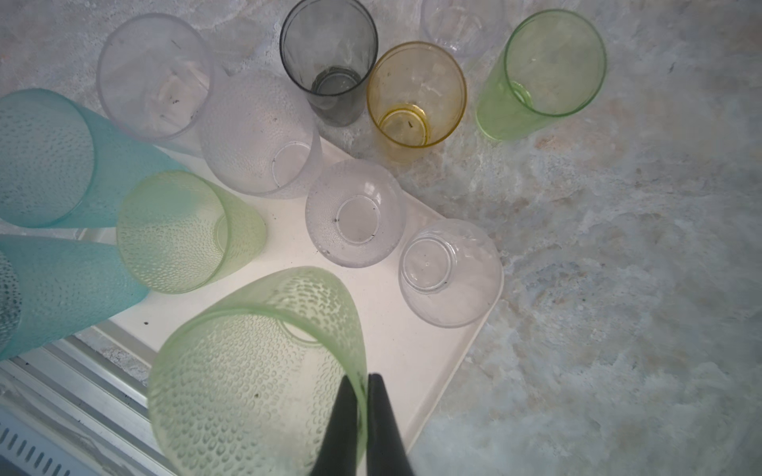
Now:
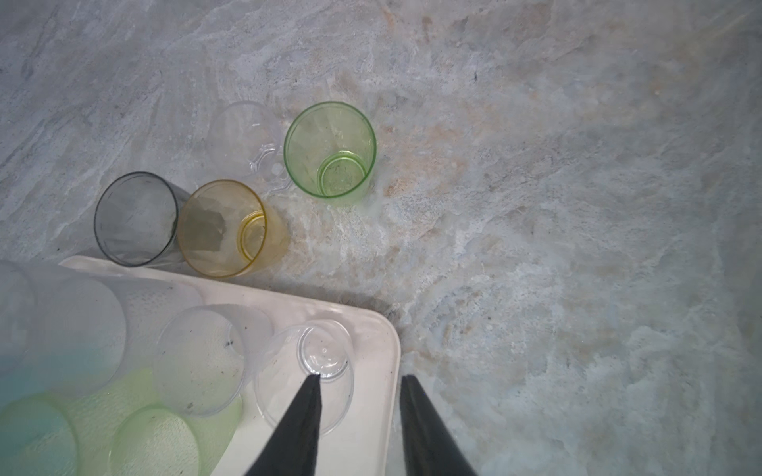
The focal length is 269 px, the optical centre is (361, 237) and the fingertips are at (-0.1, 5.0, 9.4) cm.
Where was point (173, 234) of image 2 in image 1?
[364, 78]
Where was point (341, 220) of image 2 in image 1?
[483, 151]
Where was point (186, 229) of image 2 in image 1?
[373, 80]
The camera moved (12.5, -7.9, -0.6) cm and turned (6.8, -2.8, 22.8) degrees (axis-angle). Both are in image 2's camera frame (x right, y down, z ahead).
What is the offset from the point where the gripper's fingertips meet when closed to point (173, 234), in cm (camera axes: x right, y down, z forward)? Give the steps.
Match in image 1: (364, 78)
Lens distortion: small
Corrected for the turn = (364, 78) rotated by (-6.8, 2.8, -22.8) degrees = (324, 126)
Disparity in x = 324 − 173 = 151 px
Pixels from centre = 324 − 361 = -37 px
Depth = (focal length × move right − pixels from centre × move ahead) ÷ disparity = (269 × 12.5 − (-37) × (-0.6)) ÷ 151 = (3362.5 − 22.2) ÷ 151 = 3340.3 ÷ 151 = 22.1 cm
Right of the camera = (x − centre x) × depth ÷ focal length = (173 − 361) × 22.1 ÷ 269 = -15.4 cm
Down from the camera = (y − centre y) × depth ÷ focal length = (234 − 237) × 22.1 ÷ 269 = -0.2 cm
From the fingertips = (right, down, depth) − fingertips = (-15.4, -0.2, 22.1) − (-0.1, 5.0, 9.4) = (-15.3, -5.2, 12.7) cm
Between the fingers? no
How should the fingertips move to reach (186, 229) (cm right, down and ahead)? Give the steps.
Match in image 1: (373, 80)
Lens distortion: small
Corrected for the turn = (373, 80) rotated by (-6.8, 2.8, -22.8) degrees = (333, 124)
Disparity in x = 333 − 186 = 147 px
Pixels from centre = 333 − 361 = -28 px
Depth = (focal length × move right − pixels from centre × move ahead) ÷ disparity = (269 × 12.5 − (-28) × (-0.6)) ÷ 147 = (3362.5 − 16.8) ÷ 147 = 3345.7 ÷ 147 = 22.8 cm
Right of the camera = (x − centre x) × depth ÷ focal length = (186 − 361) × 22.8 ÷ 269 = -14.8 cm
Down from the camera = (y − centre y) × depth ÷ focal length = (229 − 237) × 22.8 ÷ 269 = -0.7 cm
From the fingertips = (right, down, depth) − fingertips = (-14.8, -0.7, 22.8) − (-0.1, 5.0, 9.4) = (-14.7, -5.7, 13.4) cm
Between the fingers? no
